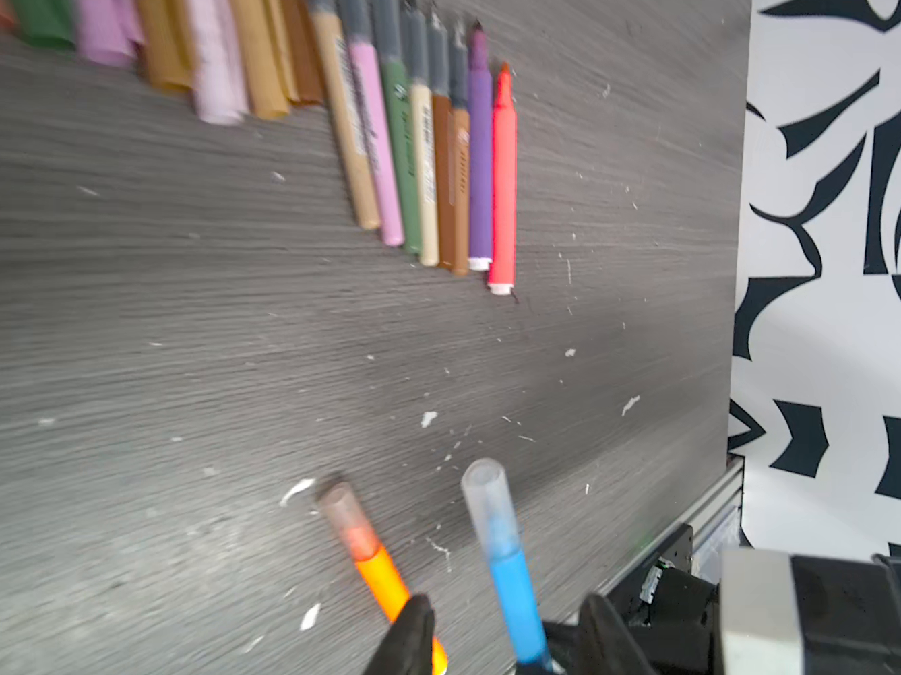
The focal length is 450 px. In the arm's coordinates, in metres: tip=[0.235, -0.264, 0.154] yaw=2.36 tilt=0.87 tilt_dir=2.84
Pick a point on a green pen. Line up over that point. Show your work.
Green pen: at (393, 40)
Where the gripper would land: (252, 469)
Error right in the picture ≈ 0.064 m
Error up in the picture ≈ 0.179 m
Picture right, in the arm's axes = (cos(yaw), sin(yaw)) = (cos(2.36), sin(2.36)) = (-0.710, 0.704)
Picture up, in the arm's axes = (-sin(yaw), cos(yaw)) = (-0.704, -0.710)
Move = error right × picture right + error up × picture up = 0.064 × (-0.710, 0.704) + 0.179 × (-0.704, -0.710) = (-0.171, -0.082) m
Target = tip + move = (0.235, -0.264) + (-0.171, -0.082) = (0.064, -0.346) m
Distance to move = √((-0.171)² + (-0.082)²) = 0.190 m
Lined up to begin with (within 0.02 m)? 0.190 ≥ 0.02, so no
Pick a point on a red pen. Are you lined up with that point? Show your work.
Red pen: at (501, 278)
Where the gripper would land: (252, 469)
Error right in the picture ≈ 0.137 m
Error up in the picture ≈ 0.082 m
Picture right, in the arm's axes = (cos(yaw), sin(yaw)) = (cos(2.36), sin(2.36)) = (-0.710, 0.704)
Picture up, in the arm's axes = (-sin(yaw), cos(yaw)) = (-0.704, -0.710)
Move = error right × picture right + error up × picture up = 0.137 × (-0.710, 0.704) + 0.082 × (-0.704, -0.710) = (-0.155, 0.038) m
Target = tip + move = (0.235, -0.264) + (-0.155, 0.038) = (0.080, -0.226) m
Distance to move = √((-0.155)² + 0.038²) = 0.160 m
Lined up (within 0.02 m)? 0.160 ≥ 0.02, so no
